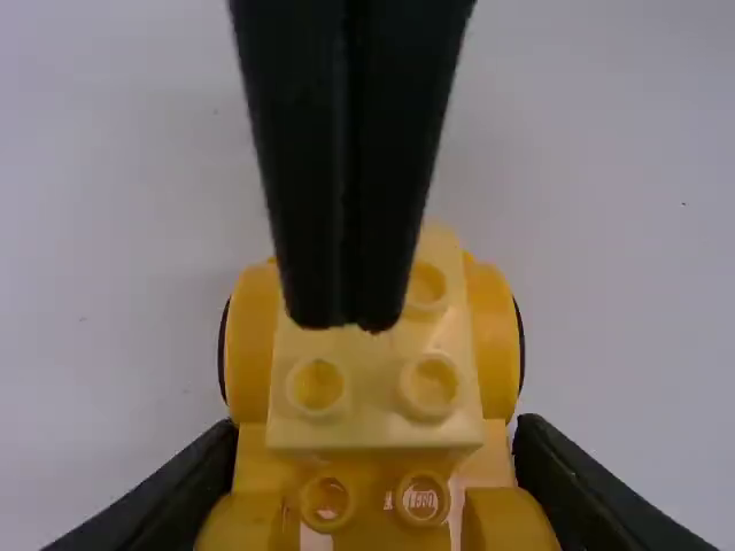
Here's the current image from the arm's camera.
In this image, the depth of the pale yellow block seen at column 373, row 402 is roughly 6.8 cm.
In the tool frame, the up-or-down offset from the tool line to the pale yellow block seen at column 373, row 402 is 2.6 cm up.
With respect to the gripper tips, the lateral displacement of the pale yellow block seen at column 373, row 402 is 0.1 cm to the left.
